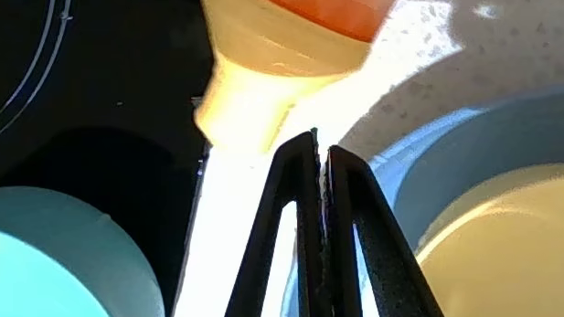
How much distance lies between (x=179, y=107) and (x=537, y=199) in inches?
5.25

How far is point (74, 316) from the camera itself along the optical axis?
0.846ft

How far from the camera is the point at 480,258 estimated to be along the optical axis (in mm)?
220

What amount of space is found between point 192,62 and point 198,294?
100mm

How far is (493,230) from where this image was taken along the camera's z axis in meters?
0.214

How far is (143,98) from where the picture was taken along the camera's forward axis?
0.227m

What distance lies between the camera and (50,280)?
0.253m

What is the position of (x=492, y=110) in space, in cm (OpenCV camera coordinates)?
(7.2, -1.6, 20.8)

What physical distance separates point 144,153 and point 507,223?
0.139 meters

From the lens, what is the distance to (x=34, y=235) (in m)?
0.191

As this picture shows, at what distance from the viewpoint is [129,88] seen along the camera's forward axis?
0.226m

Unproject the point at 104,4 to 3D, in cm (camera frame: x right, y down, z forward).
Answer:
(-6.5, -5.6, 21.5)

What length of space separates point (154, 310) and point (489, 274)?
129mm

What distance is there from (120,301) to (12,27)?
11.1 centimetres

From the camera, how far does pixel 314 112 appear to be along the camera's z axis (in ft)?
0.730

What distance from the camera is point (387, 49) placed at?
0.211 m

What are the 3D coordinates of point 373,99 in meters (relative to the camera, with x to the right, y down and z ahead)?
(0.033, -0.021, 0.218)

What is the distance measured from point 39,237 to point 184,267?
0.242 feet
